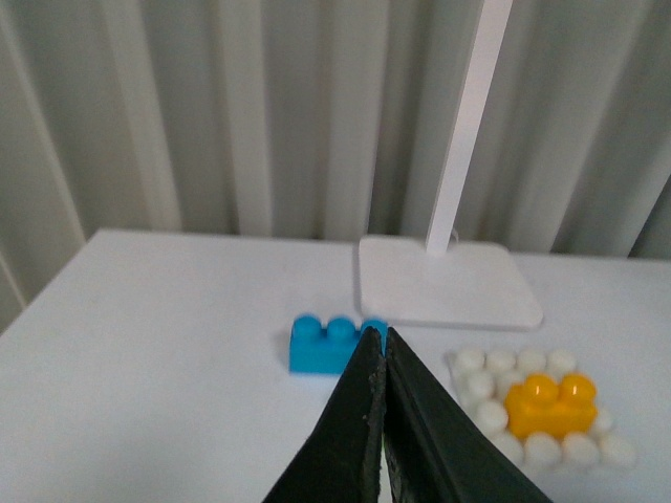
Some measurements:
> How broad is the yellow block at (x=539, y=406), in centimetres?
4.9 centimetres
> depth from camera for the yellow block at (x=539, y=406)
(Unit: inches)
Close to 13.5 inches.
